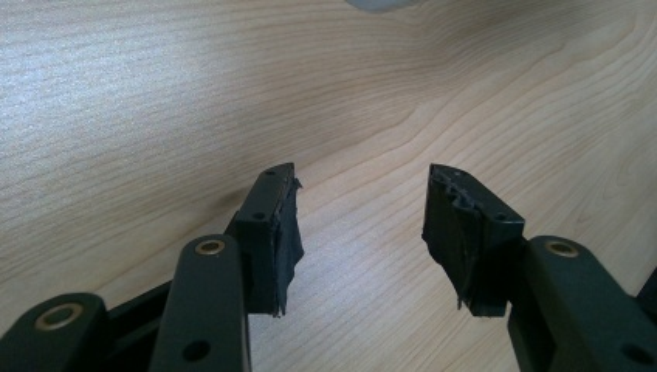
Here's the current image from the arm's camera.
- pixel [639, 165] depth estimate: 12.3 inches
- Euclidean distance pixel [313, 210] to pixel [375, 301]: 2.1 inches
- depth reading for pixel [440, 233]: 3.7 inches
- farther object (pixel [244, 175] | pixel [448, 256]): Pixel [244, 175]
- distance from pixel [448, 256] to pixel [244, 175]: 2.8 inches
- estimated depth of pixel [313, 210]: 5.3 inches
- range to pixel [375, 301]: 6.0 inches
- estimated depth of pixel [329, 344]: 5.5 inches
